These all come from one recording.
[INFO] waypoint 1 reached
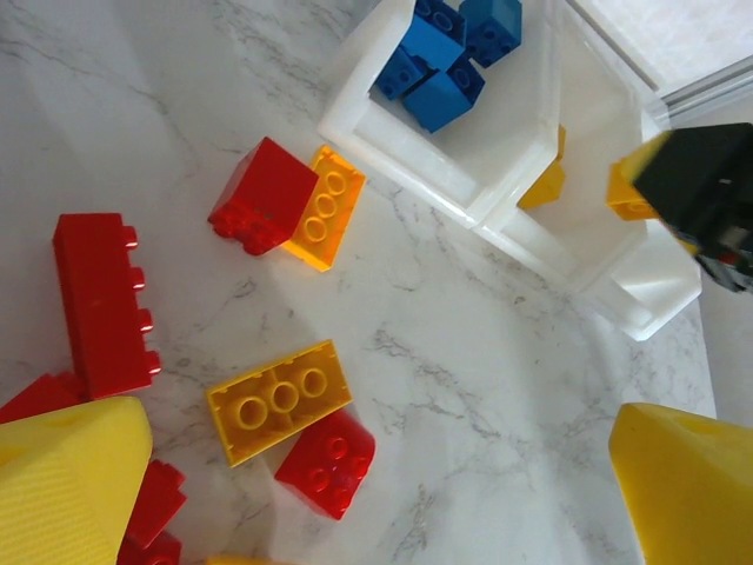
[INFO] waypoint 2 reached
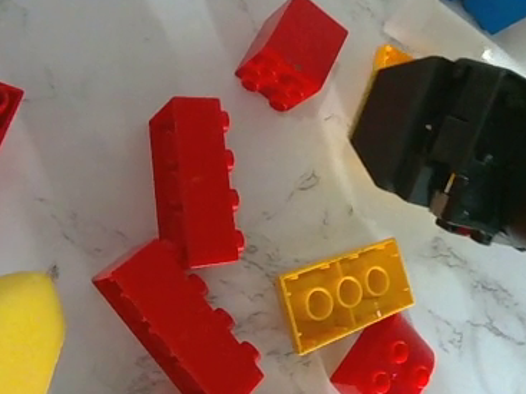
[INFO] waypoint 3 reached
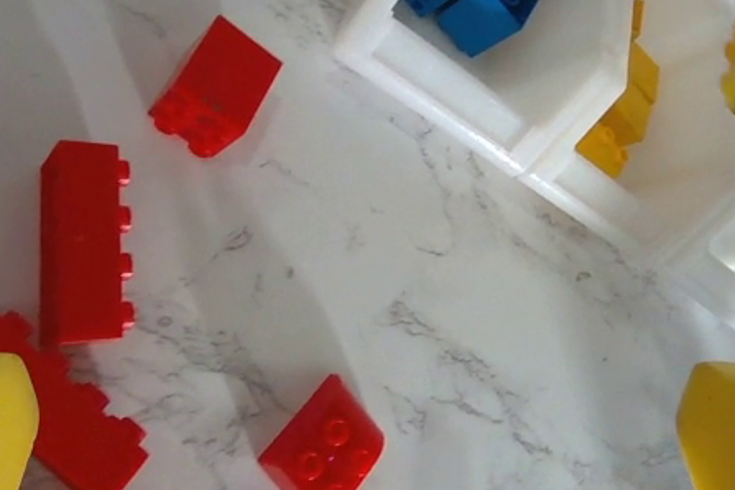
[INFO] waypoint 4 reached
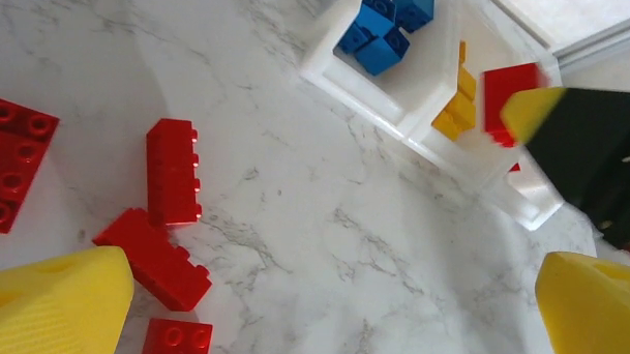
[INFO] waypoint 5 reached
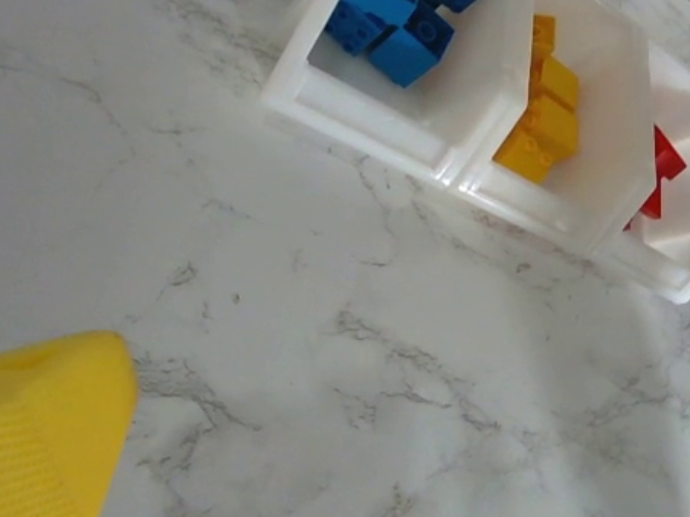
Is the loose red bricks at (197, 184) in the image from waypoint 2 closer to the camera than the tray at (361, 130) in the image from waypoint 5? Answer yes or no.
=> yes
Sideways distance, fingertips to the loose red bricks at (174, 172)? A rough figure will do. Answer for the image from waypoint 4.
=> left by 0.09 metres
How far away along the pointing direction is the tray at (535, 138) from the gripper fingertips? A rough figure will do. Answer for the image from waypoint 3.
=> 0.22 metres
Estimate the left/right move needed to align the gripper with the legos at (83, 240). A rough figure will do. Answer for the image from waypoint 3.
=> left by 0.09 metres
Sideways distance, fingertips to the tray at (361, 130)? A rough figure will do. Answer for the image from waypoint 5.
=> left by 0.04 metres
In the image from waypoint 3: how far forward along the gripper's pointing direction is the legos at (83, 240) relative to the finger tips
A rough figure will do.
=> 0.10 metres
